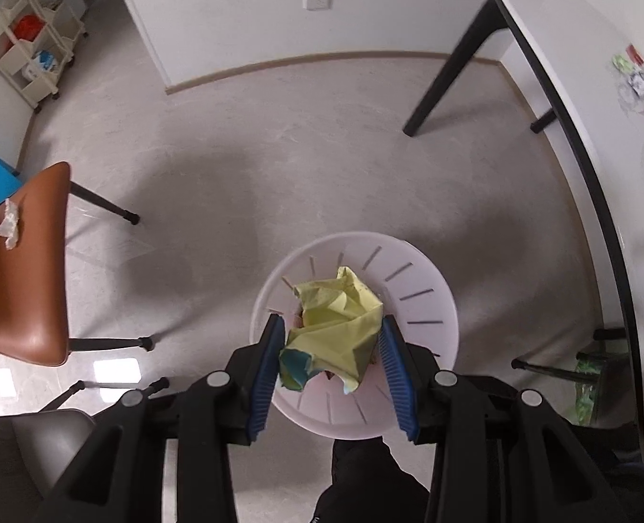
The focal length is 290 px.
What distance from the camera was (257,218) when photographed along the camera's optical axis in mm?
887

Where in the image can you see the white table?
(588, 103)

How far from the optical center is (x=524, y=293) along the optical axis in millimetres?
896

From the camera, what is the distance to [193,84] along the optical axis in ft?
3.156

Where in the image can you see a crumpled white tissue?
(8, 227)

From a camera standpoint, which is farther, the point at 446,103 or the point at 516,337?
the point at 446,103

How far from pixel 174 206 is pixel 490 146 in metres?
1.233

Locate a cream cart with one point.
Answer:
(32, 51)

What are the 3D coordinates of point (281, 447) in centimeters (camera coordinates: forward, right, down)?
(77.1, -13.0, 58.0)

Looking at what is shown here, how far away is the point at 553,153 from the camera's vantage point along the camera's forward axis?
3.370ft

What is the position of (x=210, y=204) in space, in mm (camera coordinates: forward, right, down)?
(888, -363, -185)

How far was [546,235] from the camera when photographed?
944 mm

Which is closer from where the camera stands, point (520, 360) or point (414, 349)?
point (414, 349)

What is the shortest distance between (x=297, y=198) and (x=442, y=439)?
887 mm

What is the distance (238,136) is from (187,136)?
206 millimetres

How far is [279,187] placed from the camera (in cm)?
90.9

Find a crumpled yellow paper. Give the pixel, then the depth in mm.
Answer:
(336, 322), 114 mm

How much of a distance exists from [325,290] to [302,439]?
0.848 meters

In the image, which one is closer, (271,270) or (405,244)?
(405,244)

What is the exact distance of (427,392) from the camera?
7.3 cm

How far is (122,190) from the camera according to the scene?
2.890 feet

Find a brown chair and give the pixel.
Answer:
(27, 279)
